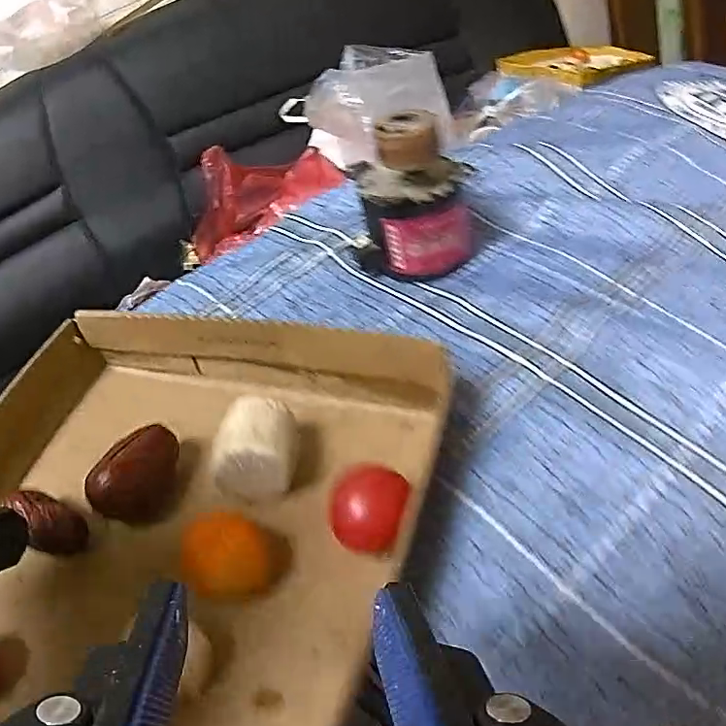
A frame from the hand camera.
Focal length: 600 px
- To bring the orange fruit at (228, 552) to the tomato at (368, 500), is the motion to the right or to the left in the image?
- right
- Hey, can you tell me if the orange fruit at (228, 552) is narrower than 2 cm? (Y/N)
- N
